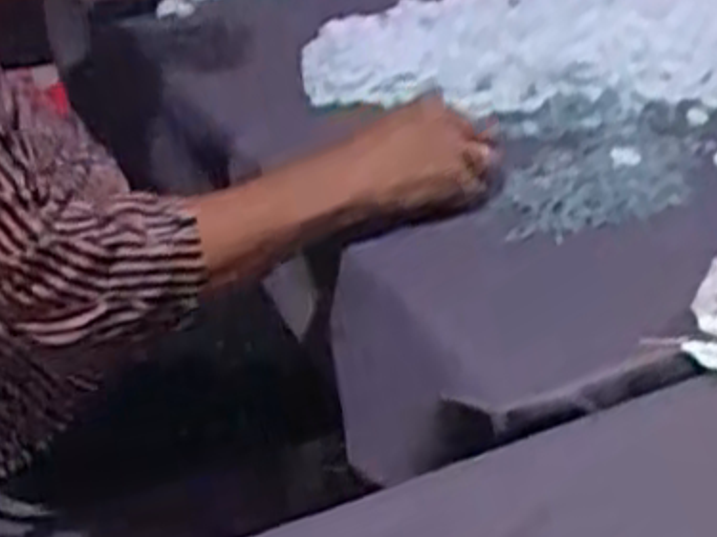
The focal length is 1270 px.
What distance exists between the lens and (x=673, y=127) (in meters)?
0.92

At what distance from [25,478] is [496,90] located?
17.71 inches

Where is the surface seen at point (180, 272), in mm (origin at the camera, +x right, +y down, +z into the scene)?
(-102, 2, 732)

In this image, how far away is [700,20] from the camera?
1.03 meters

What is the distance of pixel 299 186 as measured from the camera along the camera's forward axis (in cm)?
76.4

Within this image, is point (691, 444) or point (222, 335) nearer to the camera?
point (691, 444)

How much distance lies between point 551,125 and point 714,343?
0.27 meters

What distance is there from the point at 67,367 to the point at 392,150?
0.25m

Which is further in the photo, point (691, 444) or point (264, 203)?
point (264, 203)

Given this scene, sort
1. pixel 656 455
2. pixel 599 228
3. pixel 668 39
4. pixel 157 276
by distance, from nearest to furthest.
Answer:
pixel 656 455, pixel 157 276, pixel 599 228, pixel 668 39

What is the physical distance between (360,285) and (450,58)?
0.25 m

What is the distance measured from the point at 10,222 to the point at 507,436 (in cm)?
29.6

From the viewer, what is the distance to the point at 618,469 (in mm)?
647

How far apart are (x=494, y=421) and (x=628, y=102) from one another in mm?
351

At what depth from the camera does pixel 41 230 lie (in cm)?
66.2

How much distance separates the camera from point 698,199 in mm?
848

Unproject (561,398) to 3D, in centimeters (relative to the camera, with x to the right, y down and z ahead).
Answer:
(10.8, 6.9, 67.5)

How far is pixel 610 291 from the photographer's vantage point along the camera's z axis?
0.83 meters

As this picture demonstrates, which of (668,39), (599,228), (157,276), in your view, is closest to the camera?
(157,276)

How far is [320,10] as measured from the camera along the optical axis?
123.6 cm

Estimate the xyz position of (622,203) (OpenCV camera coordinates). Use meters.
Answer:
(0.174, -0.043, 0.837)

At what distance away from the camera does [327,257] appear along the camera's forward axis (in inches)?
32.45

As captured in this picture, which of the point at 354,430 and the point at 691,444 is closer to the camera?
the point at 691,444
